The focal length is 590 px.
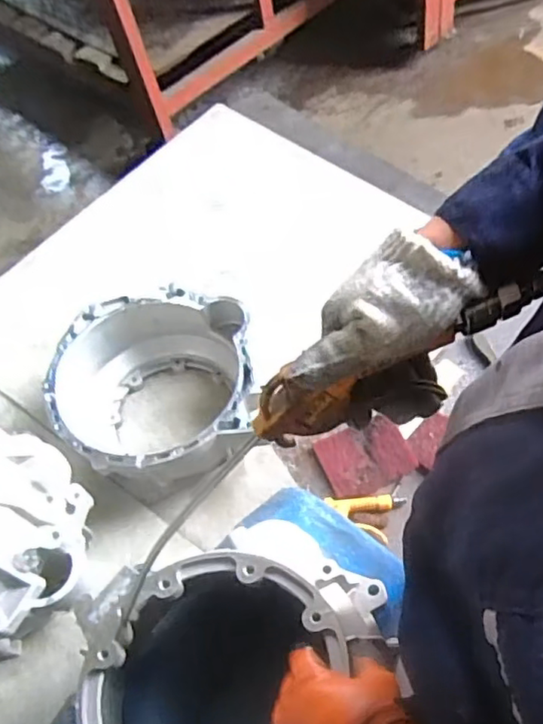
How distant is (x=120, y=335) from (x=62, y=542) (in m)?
0.402

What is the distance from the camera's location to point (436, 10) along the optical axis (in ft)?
7.788

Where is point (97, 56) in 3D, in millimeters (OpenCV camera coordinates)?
(-472, -832, 2323)

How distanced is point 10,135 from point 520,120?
1.791 meters

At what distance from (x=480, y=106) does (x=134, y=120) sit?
1.138 metres

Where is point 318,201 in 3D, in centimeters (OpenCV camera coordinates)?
(12.4, -30.8, 145.4)

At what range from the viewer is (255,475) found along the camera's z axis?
1040 mm

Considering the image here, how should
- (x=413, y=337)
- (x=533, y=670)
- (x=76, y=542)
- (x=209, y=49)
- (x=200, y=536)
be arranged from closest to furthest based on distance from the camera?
1. (x=533, y=670)
2. (x=413, y=337)
3. (x=76, y=542)
4. (x=200, y=536)
5. (x=209, y=49)

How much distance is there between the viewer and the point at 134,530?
3.317 ft

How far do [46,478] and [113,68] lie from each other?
1.698 metres

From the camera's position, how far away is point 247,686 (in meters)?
0.618

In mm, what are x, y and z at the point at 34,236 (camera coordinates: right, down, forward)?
(-707, -315, 2287)

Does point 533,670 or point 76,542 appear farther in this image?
point 76,542

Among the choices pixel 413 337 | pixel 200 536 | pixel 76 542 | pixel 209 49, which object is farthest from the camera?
pixel 209 49

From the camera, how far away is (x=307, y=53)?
2410 millimetres

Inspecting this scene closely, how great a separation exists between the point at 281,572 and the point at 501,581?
377 mm

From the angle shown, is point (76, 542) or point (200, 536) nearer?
point (76, 542)

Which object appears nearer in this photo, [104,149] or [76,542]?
[76,542]

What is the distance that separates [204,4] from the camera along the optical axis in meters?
2.397

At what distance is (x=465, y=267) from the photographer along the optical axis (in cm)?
33.5

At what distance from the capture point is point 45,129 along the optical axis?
2.685m

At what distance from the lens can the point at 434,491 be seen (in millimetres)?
317

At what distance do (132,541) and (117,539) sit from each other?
23mm
